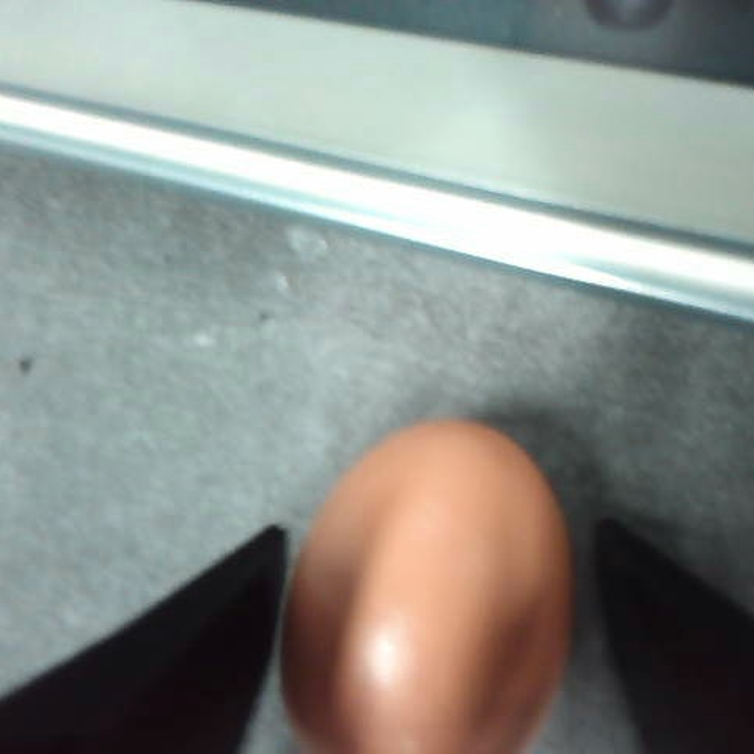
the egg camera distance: 9.0 centimetres.
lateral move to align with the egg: 0.2 centimetres to the left.
